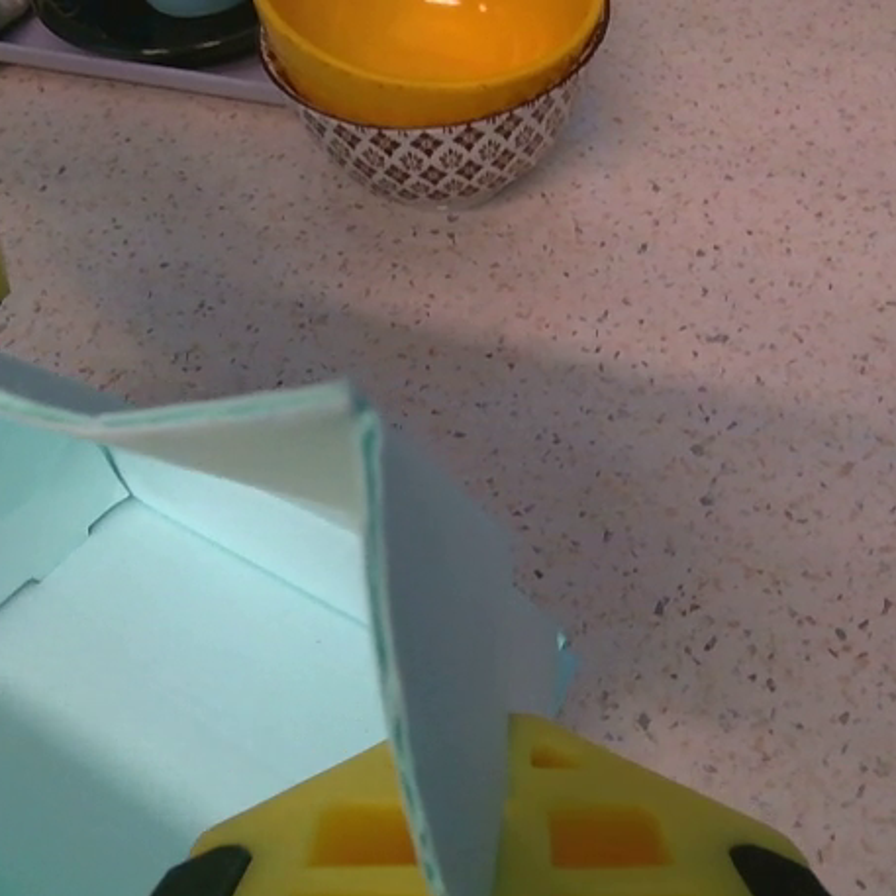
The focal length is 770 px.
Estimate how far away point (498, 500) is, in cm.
23.1
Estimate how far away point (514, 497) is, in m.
0.231
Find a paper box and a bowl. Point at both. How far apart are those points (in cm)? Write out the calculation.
Paper box: at (140, 618), depth ≈ 21.4 cm
Bowl: at (453, 59), depth ≈ 26.5 cm
Difference across the image ≈ 20.4 cm
Depth difference = 26.5 − 21.4 = 5.1 cm
Distance = √(difference across the image² + depth difference²) = √(20.4² + 5.1²) = 21.0 cm
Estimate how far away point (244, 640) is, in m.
0.211
